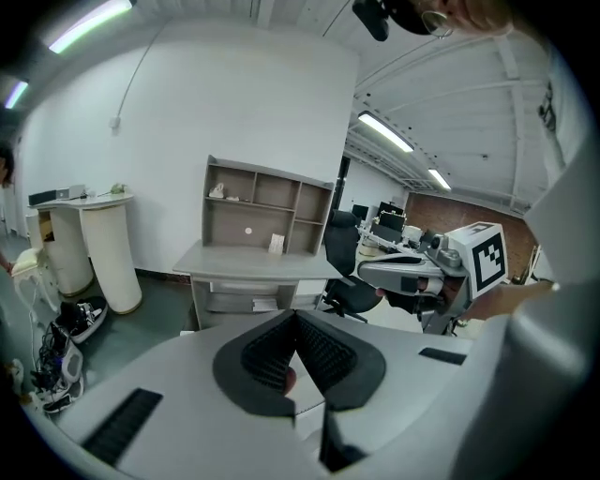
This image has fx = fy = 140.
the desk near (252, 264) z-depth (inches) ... 32.4
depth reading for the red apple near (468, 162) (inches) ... Red apple not visible
